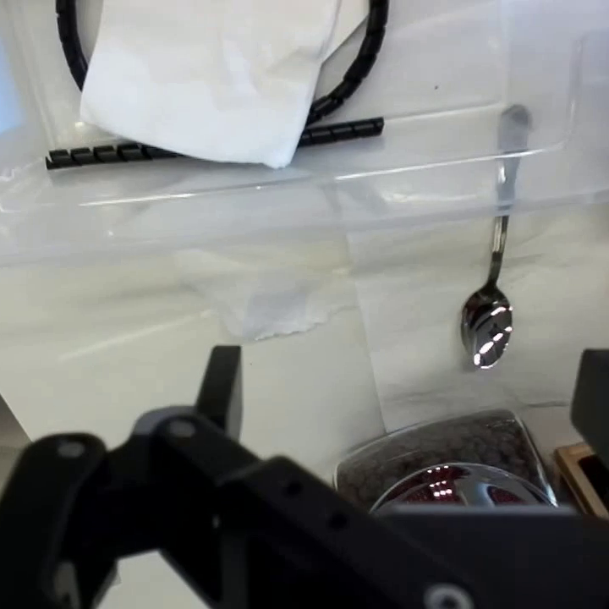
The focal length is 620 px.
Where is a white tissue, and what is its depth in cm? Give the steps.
Position in the image: (217, 80)
Endpoints: (92, 58), (315, 85)
Span in pixels = sqrt((315 - 92)^2 + (85 - 58)^2) = 225 px
Physical span: about 12.4 cm
Depth = focal length * physical span / span in pixels = 620 * 12.4 / 225 = 34.2 cm
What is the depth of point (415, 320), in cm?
43.0
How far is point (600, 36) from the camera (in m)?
0.345
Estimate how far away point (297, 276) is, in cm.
41.6
